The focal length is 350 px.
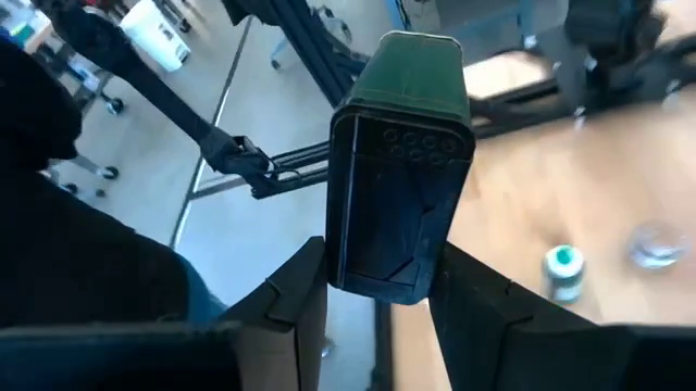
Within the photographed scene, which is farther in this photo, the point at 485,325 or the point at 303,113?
the point at 303,113

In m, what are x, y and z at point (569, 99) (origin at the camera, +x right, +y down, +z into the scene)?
(0.326, -0.137, 0.513)

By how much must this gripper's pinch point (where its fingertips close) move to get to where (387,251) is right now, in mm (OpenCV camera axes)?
(0, -4, -20)

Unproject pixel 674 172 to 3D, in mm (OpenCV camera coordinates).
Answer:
(397, -25, 423)

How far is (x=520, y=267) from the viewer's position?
1.453 feet

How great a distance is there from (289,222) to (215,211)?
0.62m

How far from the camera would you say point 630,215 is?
41.9 cm

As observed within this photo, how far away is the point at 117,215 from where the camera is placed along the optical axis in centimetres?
269.6

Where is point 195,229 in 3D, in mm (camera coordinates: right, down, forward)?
(-932, 227, 2171)

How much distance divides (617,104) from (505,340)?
1.883ft

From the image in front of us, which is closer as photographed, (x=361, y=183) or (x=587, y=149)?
(x=361, y=183)

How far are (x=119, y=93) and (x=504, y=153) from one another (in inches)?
183.13

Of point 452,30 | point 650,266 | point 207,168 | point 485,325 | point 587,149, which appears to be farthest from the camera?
point 207,168

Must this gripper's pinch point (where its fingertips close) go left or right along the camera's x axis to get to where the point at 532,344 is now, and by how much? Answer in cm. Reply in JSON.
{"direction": "right", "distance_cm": 1.8}

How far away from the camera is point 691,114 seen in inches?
17.73

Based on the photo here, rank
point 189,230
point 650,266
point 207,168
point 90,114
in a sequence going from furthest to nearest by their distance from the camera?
point 90,114, point 207,168, point 189,230, point 650,266

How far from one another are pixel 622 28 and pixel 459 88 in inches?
18.21

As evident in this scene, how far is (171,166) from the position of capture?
2.75 meters

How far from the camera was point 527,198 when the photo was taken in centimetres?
48.7

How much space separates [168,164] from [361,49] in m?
1.74

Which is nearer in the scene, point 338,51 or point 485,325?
point 485,325

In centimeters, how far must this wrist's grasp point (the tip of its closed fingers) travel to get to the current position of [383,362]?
39.7

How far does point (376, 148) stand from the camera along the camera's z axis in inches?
2.95

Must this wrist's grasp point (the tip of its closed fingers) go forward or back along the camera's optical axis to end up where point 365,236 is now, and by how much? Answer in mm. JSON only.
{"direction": "back", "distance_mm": 22}

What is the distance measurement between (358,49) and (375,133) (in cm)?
257.7

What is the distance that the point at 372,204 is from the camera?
3.23 inches

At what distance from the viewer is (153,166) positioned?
2884 mm
